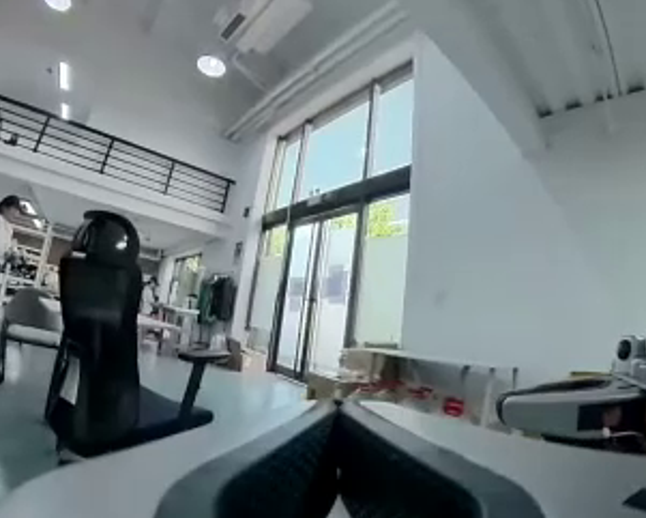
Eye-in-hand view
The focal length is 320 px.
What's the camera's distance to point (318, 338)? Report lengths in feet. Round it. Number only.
14

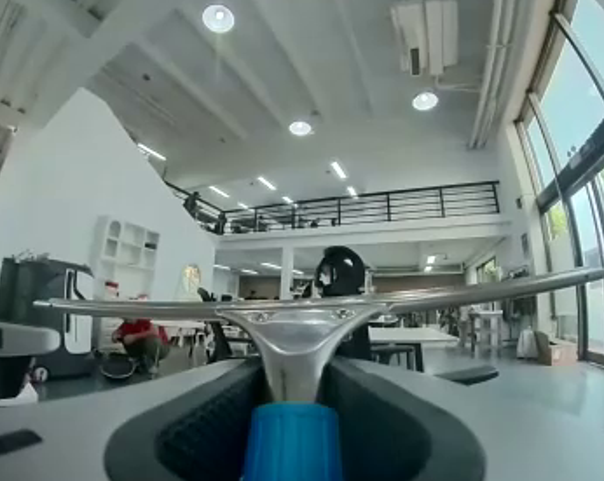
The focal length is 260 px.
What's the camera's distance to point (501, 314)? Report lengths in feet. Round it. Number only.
13

